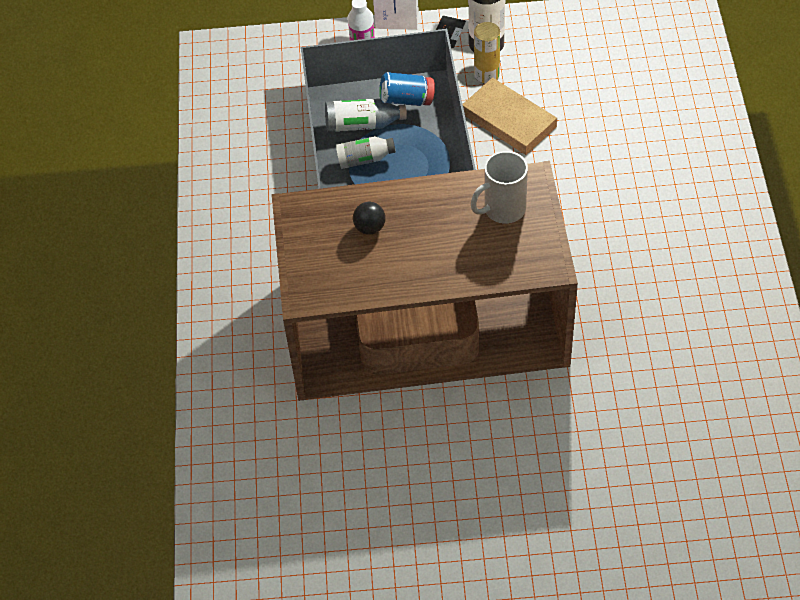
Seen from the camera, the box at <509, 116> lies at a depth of 3.1 meters.
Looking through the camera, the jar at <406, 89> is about 3.1 meters away.
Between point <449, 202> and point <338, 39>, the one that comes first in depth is point <449, 202>.
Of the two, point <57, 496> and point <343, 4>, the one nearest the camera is point <57, 496>.
